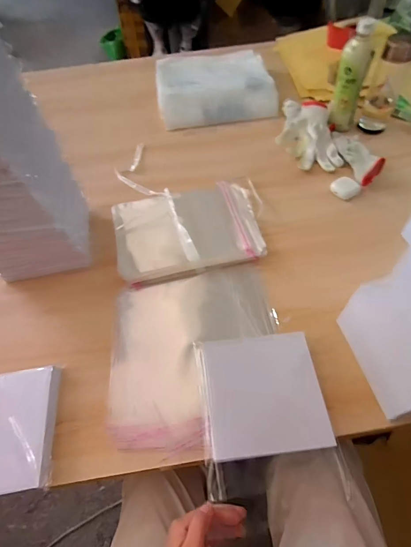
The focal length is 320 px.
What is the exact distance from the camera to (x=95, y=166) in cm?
71.3

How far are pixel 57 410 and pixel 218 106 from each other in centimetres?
75.1

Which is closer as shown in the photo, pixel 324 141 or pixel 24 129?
pixel 24 129

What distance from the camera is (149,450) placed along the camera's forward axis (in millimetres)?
417

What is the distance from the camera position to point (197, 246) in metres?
0.569

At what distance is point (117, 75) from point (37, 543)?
140.4cm

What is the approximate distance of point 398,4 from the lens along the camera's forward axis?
101.3 cm

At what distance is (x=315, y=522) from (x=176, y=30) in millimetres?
2468

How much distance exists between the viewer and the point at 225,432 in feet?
1.326

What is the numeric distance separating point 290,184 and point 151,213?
317 millimetres

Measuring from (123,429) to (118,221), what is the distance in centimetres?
36.3

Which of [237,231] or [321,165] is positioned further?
[321,165]

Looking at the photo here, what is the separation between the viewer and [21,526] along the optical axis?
101.8 cm

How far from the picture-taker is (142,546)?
0.413 metres

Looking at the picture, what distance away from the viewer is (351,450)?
0.485m

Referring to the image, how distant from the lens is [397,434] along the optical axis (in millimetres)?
848

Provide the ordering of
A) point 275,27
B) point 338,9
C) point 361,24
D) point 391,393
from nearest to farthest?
point 391,393
point 361,24
point 338,9
point 275,27

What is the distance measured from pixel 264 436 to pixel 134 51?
8.991ft

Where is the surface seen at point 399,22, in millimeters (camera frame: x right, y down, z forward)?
(609, -792, 1012)

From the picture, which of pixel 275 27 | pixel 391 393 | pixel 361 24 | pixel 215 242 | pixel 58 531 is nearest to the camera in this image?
pixel 391 393

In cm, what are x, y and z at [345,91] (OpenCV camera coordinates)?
(31.0, -40.3, 71.2)

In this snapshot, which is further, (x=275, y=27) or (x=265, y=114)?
(x=275, y=27)

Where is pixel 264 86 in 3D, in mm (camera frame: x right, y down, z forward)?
(155, -489, 841)
